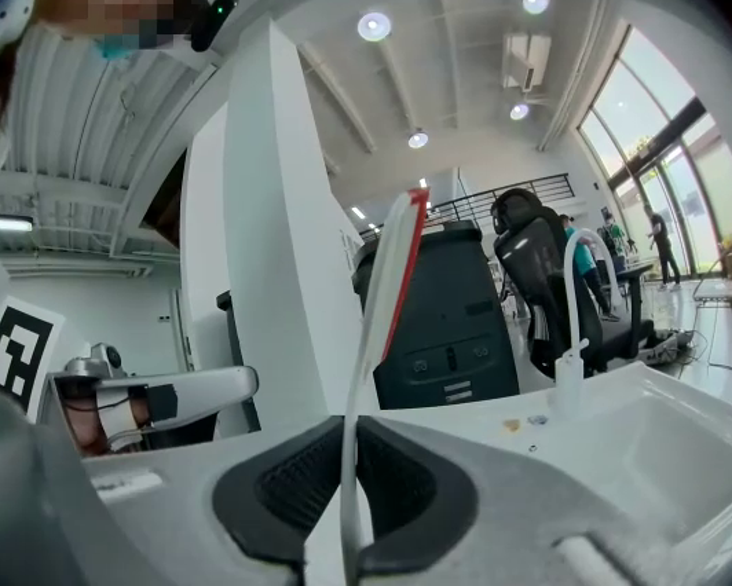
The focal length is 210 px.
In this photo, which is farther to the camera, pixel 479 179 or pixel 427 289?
pixel 479 179

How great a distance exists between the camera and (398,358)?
71.0cm

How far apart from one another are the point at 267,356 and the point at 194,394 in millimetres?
298

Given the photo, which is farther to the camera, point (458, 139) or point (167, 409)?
point (458, 139)

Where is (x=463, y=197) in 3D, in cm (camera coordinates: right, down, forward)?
(290.6, -288.0, 571.7)

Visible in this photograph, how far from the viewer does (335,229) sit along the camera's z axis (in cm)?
55.9

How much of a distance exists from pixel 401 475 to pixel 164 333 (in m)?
4.037

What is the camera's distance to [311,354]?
0.340m

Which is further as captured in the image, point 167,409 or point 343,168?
point 343,168

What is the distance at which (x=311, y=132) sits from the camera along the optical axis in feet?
1.918

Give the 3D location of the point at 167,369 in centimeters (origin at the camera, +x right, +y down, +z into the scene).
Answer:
(-311.1, 114.6, 229.2)

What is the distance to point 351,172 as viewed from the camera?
608.2cm

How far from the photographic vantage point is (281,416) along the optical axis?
0.361 metres

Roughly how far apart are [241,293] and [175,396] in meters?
0.356

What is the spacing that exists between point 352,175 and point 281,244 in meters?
6.759

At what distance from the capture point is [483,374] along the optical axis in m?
0.670

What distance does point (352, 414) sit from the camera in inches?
3.78
